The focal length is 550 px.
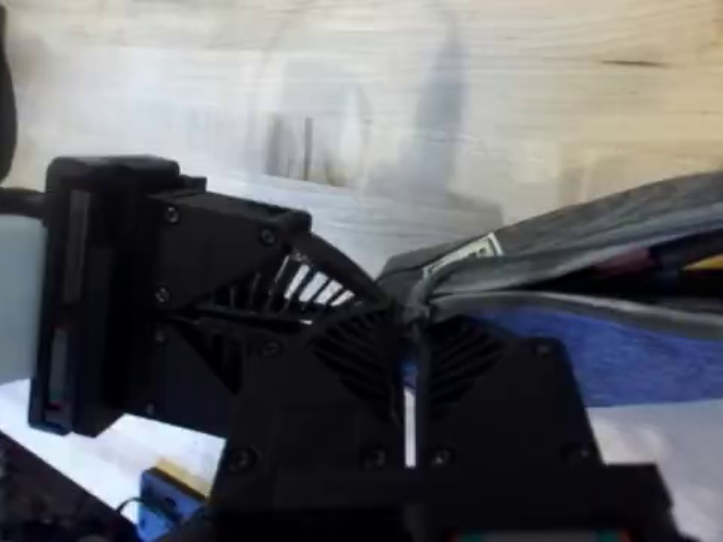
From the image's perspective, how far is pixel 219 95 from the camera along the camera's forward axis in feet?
1.477

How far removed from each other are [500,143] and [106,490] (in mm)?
515

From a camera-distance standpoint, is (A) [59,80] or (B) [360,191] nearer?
(B) [360,191]

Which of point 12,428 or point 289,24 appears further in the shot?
point 12,428

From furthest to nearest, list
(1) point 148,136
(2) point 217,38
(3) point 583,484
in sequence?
(1) point 148,136, (2) point 217,38, (3) point 583,484

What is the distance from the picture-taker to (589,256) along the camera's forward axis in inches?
7.29

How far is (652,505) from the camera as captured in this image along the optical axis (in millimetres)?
94

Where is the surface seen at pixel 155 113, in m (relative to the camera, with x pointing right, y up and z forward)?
(-0.178, 0.138, 0.495)

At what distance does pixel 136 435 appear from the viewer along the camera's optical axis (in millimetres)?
541

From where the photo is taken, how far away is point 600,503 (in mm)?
96

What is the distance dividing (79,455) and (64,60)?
1.315 ft

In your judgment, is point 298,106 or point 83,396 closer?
point 83,396

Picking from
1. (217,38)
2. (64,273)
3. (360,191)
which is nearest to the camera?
(64,273)

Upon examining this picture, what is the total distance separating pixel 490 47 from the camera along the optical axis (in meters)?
0.321

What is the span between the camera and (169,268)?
20.3 centimetres

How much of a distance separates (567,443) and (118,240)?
0.535 feet

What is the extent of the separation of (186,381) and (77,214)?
6.9 centimetres

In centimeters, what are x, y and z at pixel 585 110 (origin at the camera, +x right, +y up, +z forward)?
(12.3, 8.8, 29.3)

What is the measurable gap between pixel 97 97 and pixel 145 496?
14.66 inches

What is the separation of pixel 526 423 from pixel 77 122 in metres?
0.569

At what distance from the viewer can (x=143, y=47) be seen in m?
0.498

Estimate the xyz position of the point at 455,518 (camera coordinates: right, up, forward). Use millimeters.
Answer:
(16, -43, 95)

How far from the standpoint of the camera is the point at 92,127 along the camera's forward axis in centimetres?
54.7
